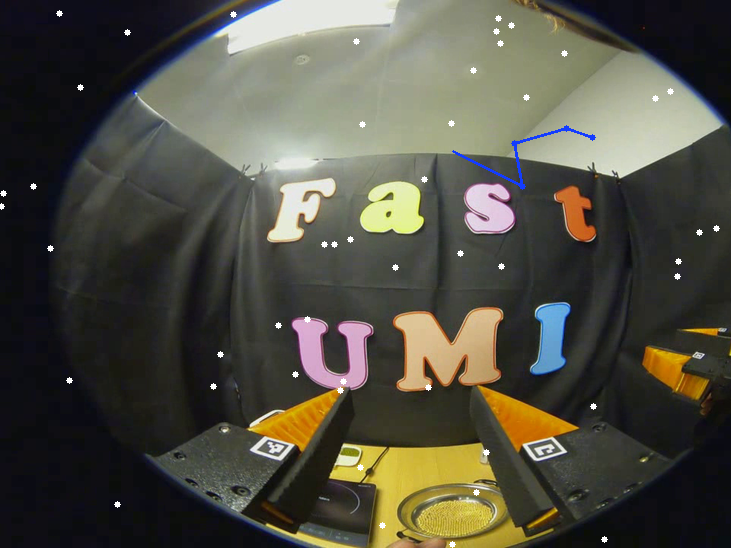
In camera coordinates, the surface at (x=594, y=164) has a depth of 0.606 metres.
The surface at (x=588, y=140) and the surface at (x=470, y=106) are 1.050 metres apart.
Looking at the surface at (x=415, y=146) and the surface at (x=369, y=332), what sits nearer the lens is the surface at (x=369, y=332).
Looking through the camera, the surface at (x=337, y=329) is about 0.783 metres away.
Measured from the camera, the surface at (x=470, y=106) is 1.354 metres away.
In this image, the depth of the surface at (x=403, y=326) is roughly 0.717 metres.
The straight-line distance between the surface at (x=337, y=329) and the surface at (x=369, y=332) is 0.111 metres.
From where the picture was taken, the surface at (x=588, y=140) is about 0.653 metres away.
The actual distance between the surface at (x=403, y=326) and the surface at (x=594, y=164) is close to 1.159 metres.
